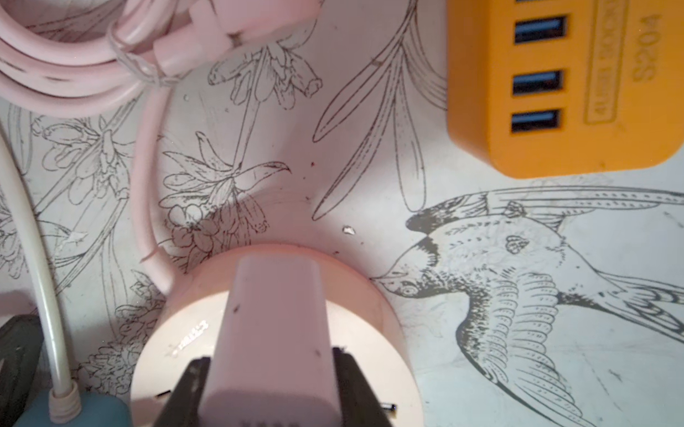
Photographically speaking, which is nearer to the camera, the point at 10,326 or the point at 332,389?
the point at 332,389

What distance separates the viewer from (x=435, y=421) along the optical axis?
0.19m

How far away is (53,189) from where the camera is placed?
0.445ft

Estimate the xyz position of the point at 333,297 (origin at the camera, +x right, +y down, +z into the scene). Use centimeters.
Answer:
(-0.4, 2.5, 13.0)

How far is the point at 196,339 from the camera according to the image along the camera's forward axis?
126 mm

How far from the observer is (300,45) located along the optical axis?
12.4 cm

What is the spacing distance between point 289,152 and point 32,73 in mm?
95

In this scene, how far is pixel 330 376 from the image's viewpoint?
0.261 feet

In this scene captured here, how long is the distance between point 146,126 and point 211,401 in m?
0.10

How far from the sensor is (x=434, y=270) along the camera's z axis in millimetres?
160

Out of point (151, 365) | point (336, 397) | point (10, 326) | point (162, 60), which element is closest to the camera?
point (336, 397)

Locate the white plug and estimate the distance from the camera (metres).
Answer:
[275,311], 0.094 metres

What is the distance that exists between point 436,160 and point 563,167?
0.126ft

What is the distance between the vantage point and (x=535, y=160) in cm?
11.4

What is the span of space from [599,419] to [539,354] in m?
0.04

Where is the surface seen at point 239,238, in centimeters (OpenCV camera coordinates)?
(-4.3, 0.9, 15.0)

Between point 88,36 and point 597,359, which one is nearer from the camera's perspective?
point 88,36

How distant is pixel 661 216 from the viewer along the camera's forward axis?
158mm
